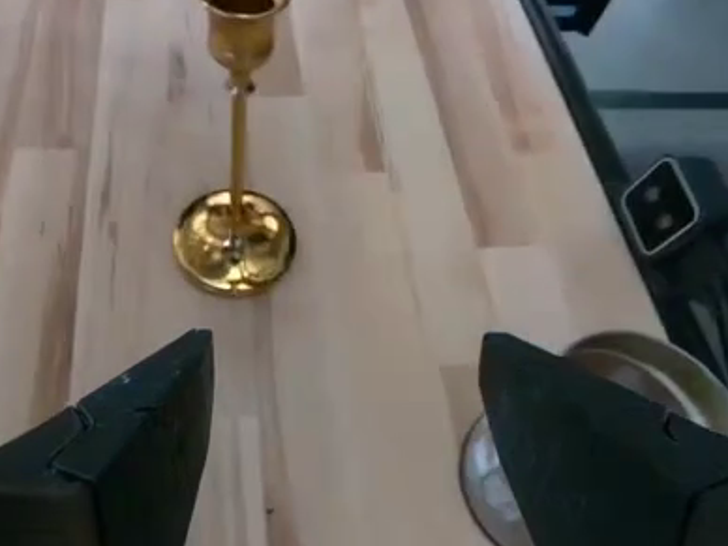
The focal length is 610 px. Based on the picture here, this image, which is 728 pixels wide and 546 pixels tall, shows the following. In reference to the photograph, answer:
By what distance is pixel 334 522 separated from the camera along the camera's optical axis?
0.27 m

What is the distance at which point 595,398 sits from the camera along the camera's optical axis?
0.08 metres

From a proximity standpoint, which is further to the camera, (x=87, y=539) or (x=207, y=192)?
(x=207, y=192)

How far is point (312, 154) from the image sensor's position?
37.4cm

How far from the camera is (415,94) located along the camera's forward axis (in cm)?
41.7

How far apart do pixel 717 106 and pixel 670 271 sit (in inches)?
72.52

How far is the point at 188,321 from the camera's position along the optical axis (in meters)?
0.30

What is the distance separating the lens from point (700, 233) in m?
0.34

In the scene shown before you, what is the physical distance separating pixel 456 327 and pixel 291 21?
0.832 feet

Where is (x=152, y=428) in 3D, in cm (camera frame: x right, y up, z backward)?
(-2.5, -1.9, -7.1)

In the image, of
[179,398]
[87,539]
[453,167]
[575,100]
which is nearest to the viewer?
[87,539]

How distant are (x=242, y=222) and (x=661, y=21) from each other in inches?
86.64

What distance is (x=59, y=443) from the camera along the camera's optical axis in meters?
0.06

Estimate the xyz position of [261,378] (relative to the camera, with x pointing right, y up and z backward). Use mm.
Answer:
(-51, -52, -296)

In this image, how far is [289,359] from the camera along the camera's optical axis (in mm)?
304

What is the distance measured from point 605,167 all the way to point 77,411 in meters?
0.40

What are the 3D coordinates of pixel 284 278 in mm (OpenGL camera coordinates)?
(-44, -3, -326)

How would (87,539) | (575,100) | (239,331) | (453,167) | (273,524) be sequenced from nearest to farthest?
(87,539) < (273,524) < (239,331) < (453,167) < (575,100)

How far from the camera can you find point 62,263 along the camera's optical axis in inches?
11.97

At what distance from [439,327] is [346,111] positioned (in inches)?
6.25

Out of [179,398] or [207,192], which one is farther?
[207,192]

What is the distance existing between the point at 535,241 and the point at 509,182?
4.4cm

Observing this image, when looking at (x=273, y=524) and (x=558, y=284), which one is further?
(x=558, y=284)
